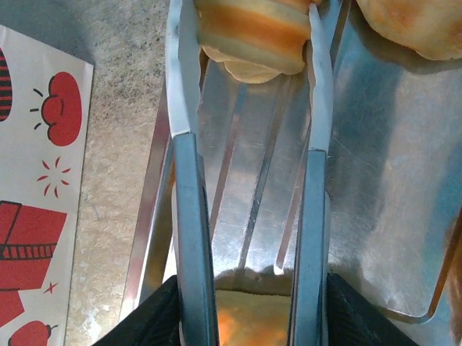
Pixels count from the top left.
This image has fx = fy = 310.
Does moving the gripper forward 0.2 m result in the fingertips passing the bun at pixel (438, 23)?
Yep
Should the gripper go down or up in the frame to narrow its gap to the bun at pixel (438, 23)?
Up
From the bun at pixel (438, 23), in which camera directions and by how much does the golden roll at pixel (254, 31) lie? Left/right, up/down, forward/back please. In metres, please.
0.081 m left, 0.005 m down, 0.002 m back
